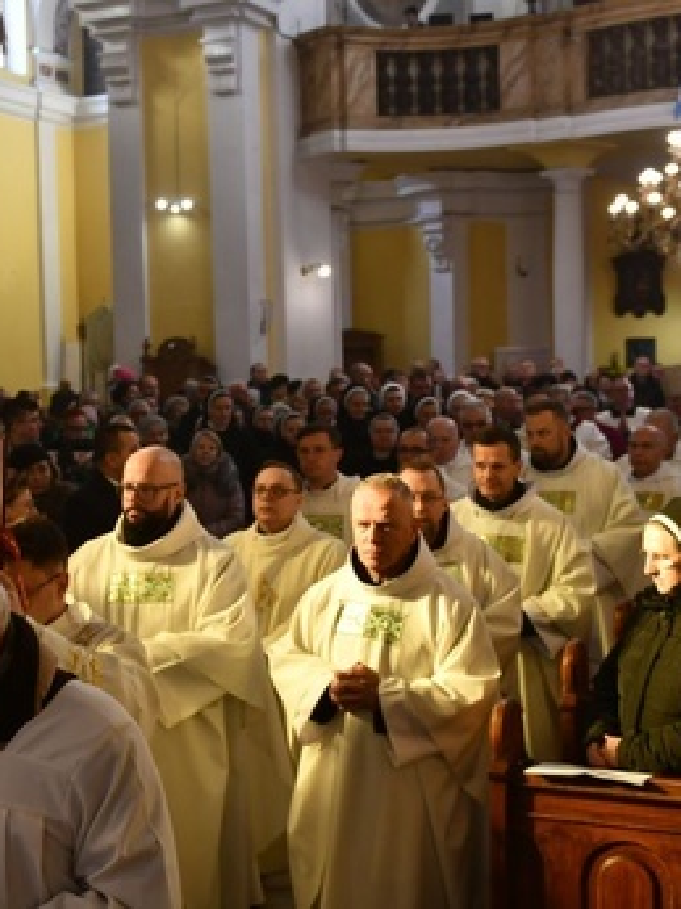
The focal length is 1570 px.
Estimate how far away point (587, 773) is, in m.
4.385
